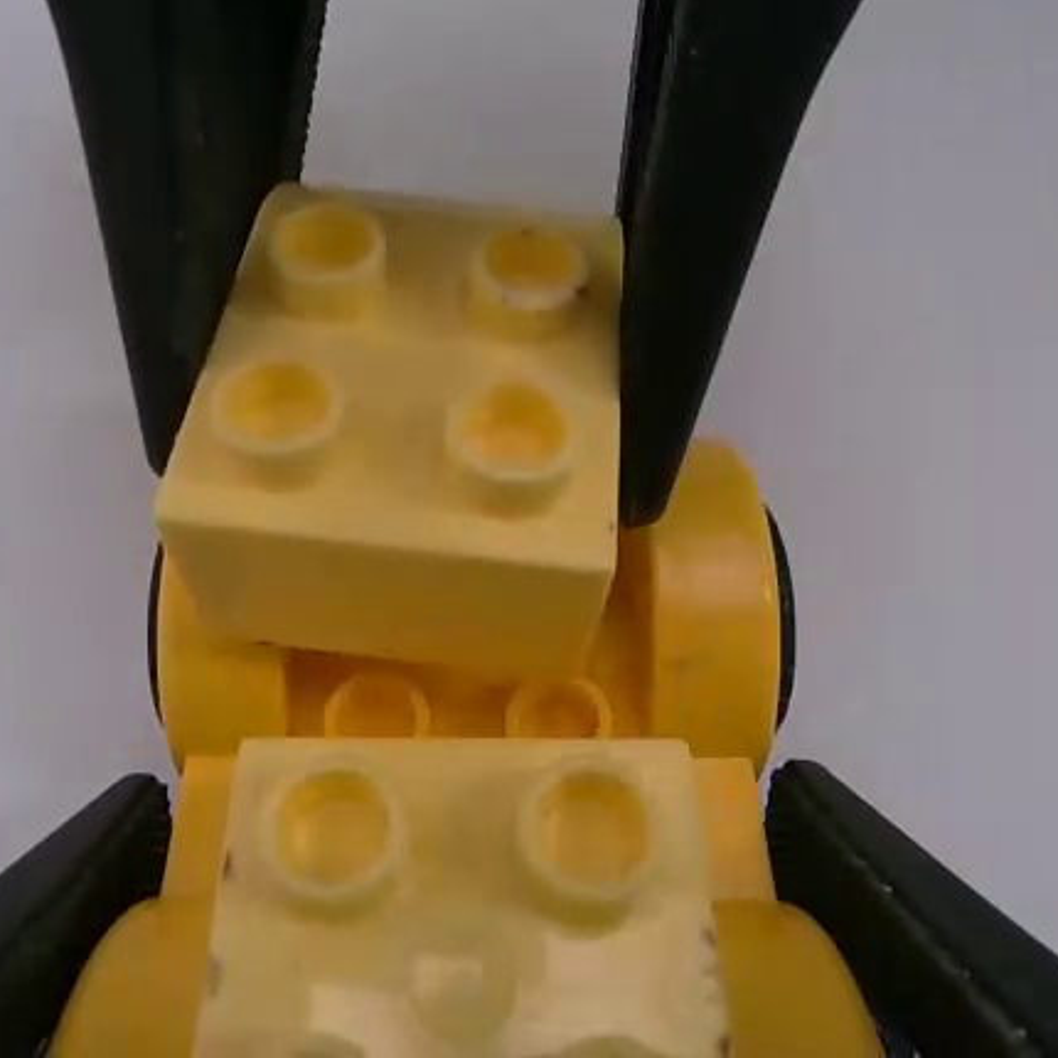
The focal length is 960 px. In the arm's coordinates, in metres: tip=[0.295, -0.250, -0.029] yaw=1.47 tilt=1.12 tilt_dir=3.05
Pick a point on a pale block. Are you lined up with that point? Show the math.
Pale block: at (394, 468)
Where the gripper would land if it went straight down: (469, 825)
Offset right in the picture ≈ -0.004 m
Offset up in the picture ≈ 0.012 m
Picture right, in the arm's axes = (cos(yaw), sin(yaw)) = (cos(1.47), sin(1.47)) = (0.101, 0.995)
Picture up, in the arm's axes = (-sin(yaw), cos(yaw)) = (-0.995, 0.101)
Move = offset right × picture right + offset up × picture up = -0.004 × (0.101, 0.995) + 0.012 × (-0.995, 0.101) = (-0.012, -0.003) m
New position = tip + move = (0.295, -0.250) + (-0.012, -0.003) = (0.283, -0.253) m
Length of the move = √((-0.012)² + (-0.003)²) = 0.012 m
Lined up (within 0.02 m)? 0.012 < 0.02, so yes
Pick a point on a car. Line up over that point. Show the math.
Car: at (717, 591)
Where the gripper would land if it went straight down: (469, 825)
Offset right in the picture ≈ 0.022 m
Offset up in the picture ≈ 0.012 m
Picture right, in the arm's axes = (cos(yaw), sin(yaw)) = (cos(1.47), sin(1.47)) = (0.101, 0.995)
Picture up, in the arm's axes = (-sin(yaw), cos(yaw)) = (-0.995, 0.101)
Move = offset right × picture right + offset up × picture up = 0.022 × (0.101, 0.995) + 0.012 × (-0.995, 0.101) = (-0.010, 0.023) m
New position = tip + move = (0.295, -0.250) + (-0.010, 0.023) = (0.285, -0.227) m
Length of the move = √((-0.010)² + 0.023²) = 0.025 m
Lined up before moving (within 0.02 m)? 0.025 ≥ 0.02, so no
